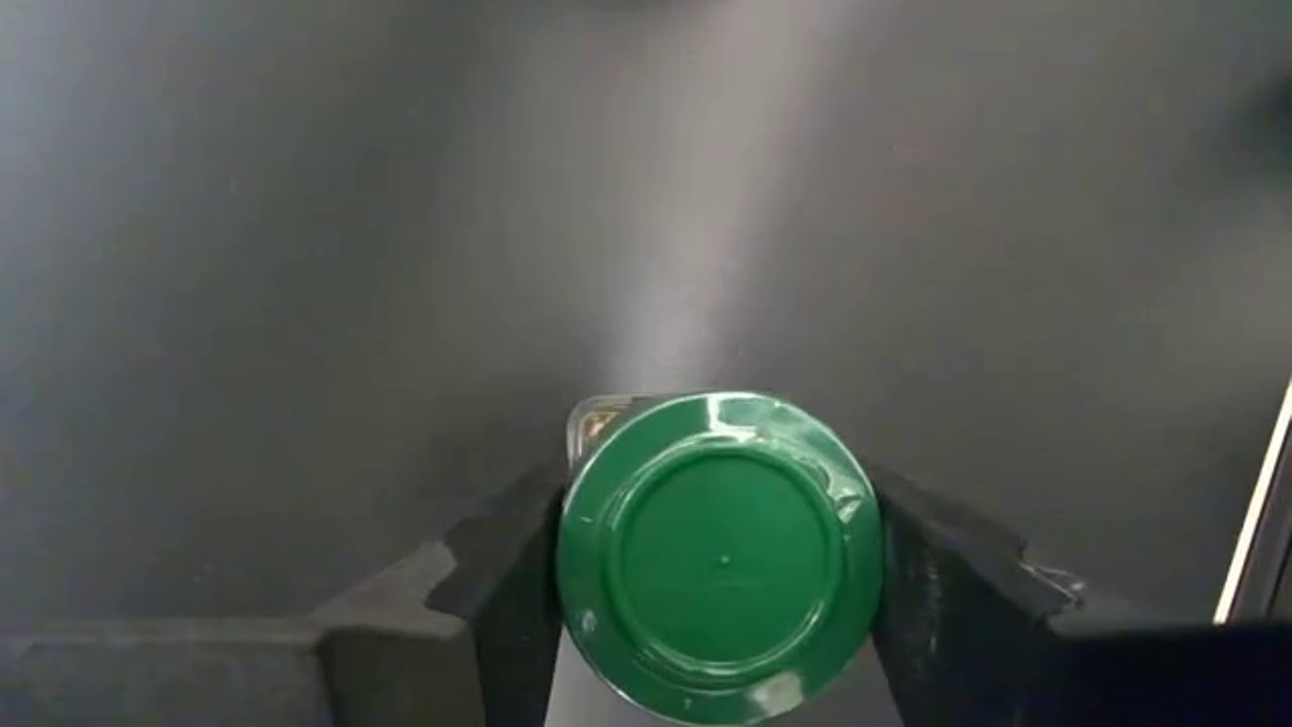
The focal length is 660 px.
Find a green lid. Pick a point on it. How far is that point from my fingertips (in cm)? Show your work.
Where the fingertips would meet: at (712, 483), depth: about 11.0 cm
Green lid: at (719, 564), depth: about 8.1 cm
Forward = object depth - fingertip depth = 8.1 - 11.0 = -2.9 cm
Right of the fingertips: about -0.2 cm
Down from the fingertips: about 0.5 cm
Straight-line distance = sqrt(forward^2 + right^2 + down^2) = sqrt((-2.9)^2 + (-0.2)^2 + 0.5^2) = 2.9 cm
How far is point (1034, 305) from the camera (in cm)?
20.6
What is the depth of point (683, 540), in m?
0.081
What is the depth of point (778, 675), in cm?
8.2
